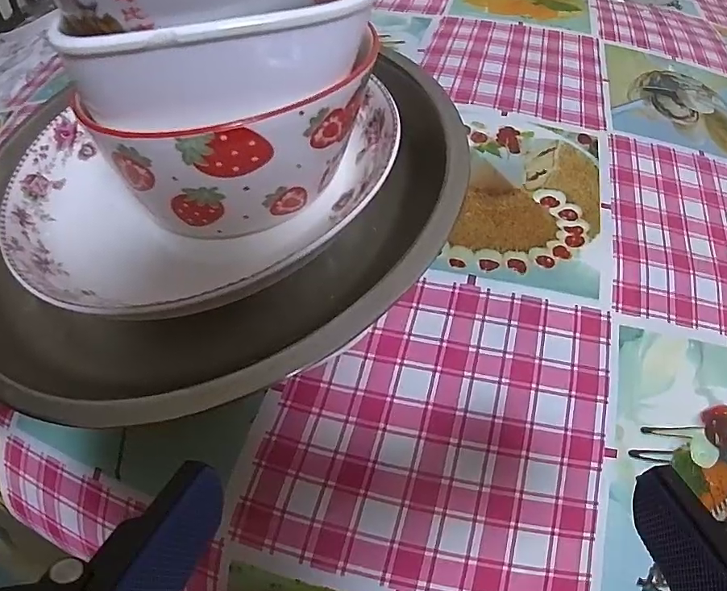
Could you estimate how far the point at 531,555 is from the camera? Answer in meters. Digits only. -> 0.139
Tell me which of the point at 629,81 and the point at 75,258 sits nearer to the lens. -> point at 75,258
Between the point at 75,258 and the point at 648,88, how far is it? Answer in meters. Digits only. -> 0.345
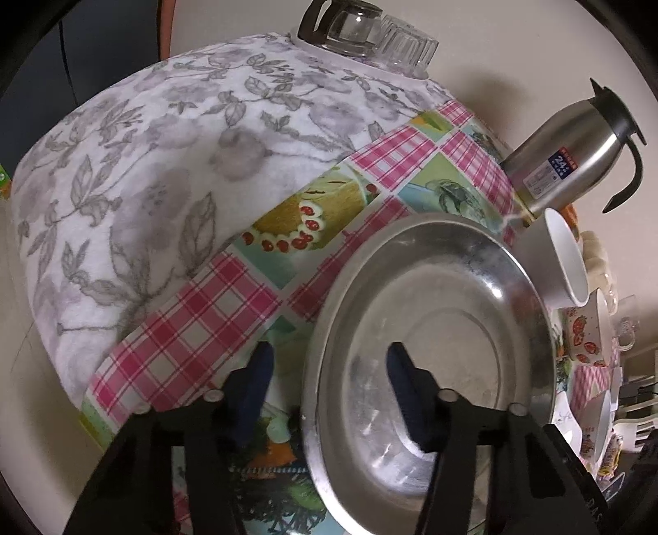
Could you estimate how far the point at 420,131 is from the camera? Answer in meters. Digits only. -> 0.248
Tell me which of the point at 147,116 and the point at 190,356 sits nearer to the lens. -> point at 190,356
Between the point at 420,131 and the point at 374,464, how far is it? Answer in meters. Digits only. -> 0.327
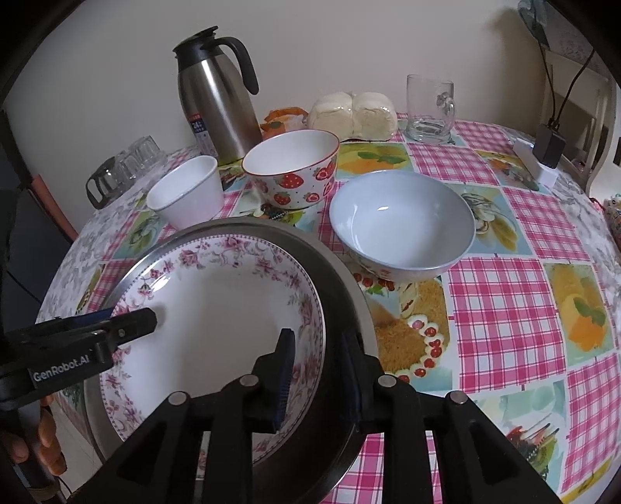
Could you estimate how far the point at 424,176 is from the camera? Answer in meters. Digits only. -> 0.187
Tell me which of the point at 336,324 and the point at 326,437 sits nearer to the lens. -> point at 326,437
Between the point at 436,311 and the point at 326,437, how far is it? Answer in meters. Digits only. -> 0.131
